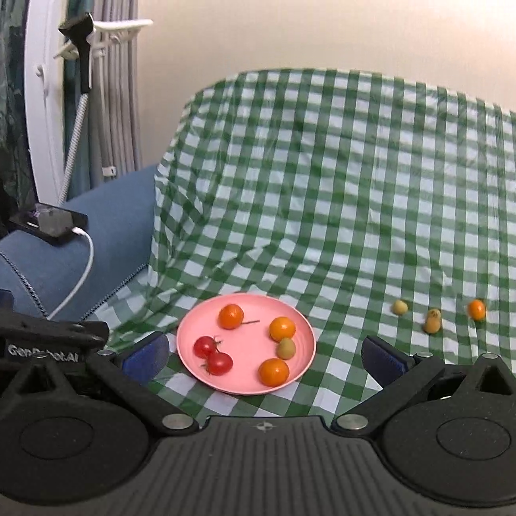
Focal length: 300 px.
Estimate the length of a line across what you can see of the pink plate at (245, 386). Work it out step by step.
Real span ~ 19.9 cm
Opposite edges: (177, 336), (314, 352)
Span in pixels = sqrt((314 - 177)**2 + (352 - 336)**2) = 138 px
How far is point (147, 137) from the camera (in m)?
1.067
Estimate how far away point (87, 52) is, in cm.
57.3
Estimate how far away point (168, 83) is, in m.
0.926
